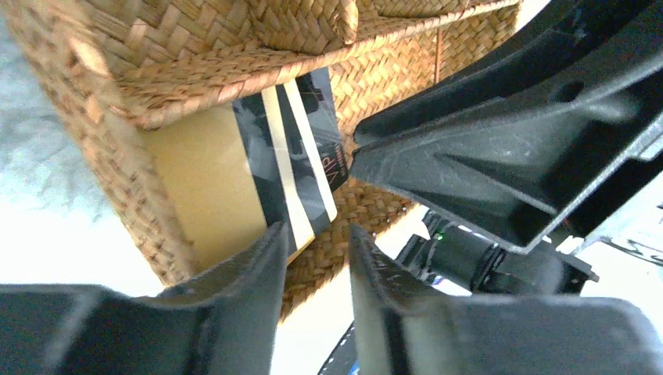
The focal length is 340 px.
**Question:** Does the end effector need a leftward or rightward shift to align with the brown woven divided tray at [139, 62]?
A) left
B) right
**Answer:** A

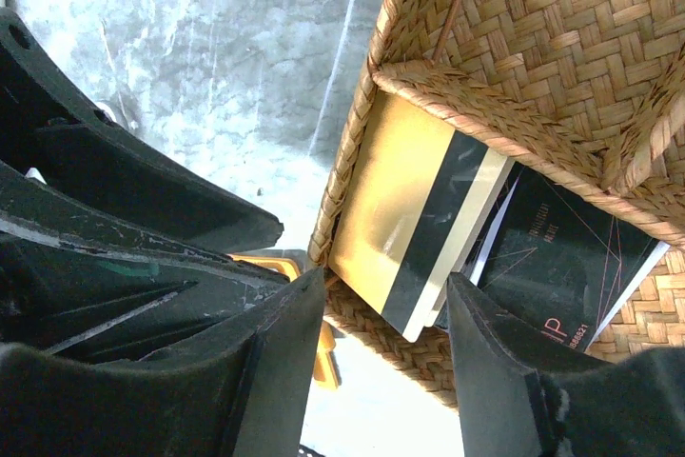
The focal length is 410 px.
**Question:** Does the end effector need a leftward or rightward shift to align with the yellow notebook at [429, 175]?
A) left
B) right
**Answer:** B

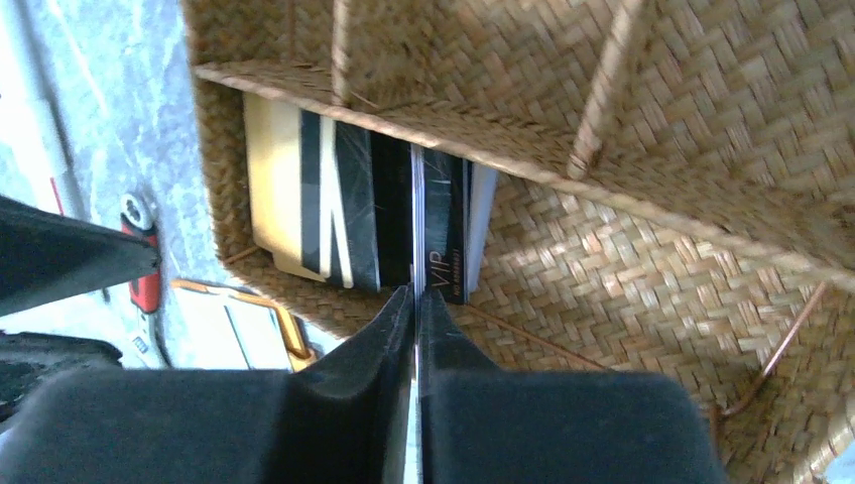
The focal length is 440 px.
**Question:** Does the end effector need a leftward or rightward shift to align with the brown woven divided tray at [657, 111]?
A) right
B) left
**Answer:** A

